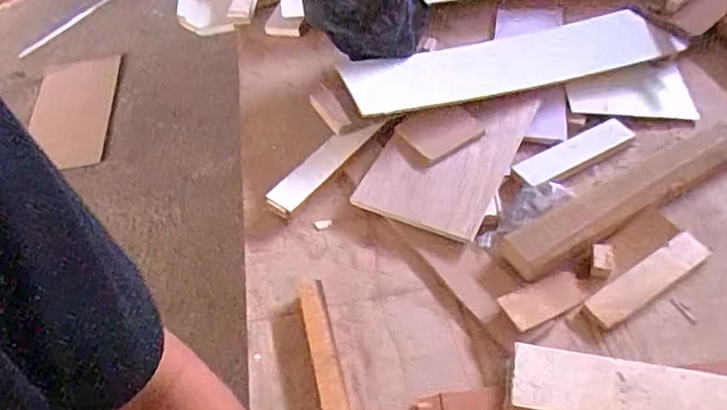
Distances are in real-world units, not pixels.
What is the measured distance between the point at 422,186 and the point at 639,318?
30.7 cm

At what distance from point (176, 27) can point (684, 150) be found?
2.033 meters

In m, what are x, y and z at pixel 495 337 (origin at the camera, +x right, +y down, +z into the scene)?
(0.148, 0.148, 0.652)

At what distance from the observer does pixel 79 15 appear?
8.470 ft

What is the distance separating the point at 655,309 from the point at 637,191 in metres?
0.159

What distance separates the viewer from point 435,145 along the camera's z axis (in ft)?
2.723

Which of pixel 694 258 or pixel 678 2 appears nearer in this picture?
pixel 694 258

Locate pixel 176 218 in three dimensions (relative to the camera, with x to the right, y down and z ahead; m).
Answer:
(-0.581, 0.041, 1.810)

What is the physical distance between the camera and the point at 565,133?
85.8 centimetres

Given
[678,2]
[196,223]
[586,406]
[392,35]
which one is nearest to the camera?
[586,406]

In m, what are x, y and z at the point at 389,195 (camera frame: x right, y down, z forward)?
(0.036, -0.013, 0.789)

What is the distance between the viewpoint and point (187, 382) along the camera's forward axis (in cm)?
38.7

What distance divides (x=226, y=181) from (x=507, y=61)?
44.09 inches

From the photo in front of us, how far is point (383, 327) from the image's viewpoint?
2.257ft

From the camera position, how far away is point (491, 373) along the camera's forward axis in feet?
2.071

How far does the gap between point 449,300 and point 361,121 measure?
0.274 meters

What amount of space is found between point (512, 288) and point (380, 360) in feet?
0.578

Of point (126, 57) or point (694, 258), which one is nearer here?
point (694, 258)

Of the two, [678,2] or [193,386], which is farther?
[678,2]

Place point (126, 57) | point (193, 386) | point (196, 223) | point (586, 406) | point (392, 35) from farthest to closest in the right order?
point (126, 57), point (196, 223), point (392, 35), point (586, 406), point (193, 386)

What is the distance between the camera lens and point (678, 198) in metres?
0.750

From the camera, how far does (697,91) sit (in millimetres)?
857

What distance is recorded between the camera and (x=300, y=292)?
0.712 metres
